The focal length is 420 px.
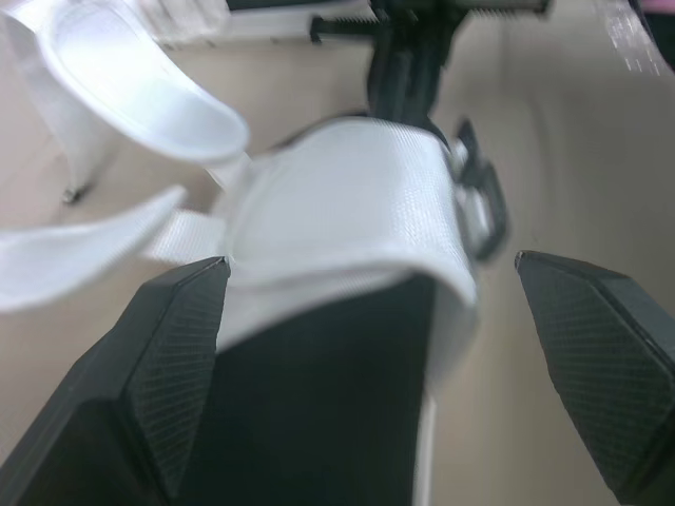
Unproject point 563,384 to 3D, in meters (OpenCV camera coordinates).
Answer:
(0.045, 0.026, 0.082)

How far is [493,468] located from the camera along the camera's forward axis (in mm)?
121

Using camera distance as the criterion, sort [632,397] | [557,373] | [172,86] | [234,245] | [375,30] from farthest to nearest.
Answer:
1. [375,30]
2. [172,86]
3. [234,245]
4. [557,373]
5. [632,397]

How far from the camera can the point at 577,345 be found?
7.7 centimetres

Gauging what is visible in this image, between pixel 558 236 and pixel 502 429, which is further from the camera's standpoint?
pixel 558 236

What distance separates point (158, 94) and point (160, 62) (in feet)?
0.056

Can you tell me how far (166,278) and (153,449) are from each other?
30 millimetres

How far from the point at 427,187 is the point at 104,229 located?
0.331 feet

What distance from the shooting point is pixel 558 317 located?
3.29 inches

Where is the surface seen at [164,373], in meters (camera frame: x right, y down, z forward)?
(-0.028, 0.019, 0.065)

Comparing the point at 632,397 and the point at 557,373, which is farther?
the point at 557,373

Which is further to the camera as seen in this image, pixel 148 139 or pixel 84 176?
pixel 84 176

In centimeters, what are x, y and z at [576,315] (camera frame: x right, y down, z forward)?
(4.4, 1.2, 7.7)

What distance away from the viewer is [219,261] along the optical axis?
9.5 centimetres

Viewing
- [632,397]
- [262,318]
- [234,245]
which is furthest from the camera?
[234,245]

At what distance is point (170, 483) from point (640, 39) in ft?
1.265

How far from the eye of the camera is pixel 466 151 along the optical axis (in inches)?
6.37

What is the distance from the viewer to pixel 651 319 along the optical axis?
2.50 inches

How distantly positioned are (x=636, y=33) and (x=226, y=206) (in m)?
0.329

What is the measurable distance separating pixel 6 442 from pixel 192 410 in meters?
0.106

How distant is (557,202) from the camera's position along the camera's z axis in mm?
194

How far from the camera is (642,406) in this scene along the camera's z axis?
0.200 feet

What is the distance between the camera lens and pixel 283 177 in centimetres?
15.4
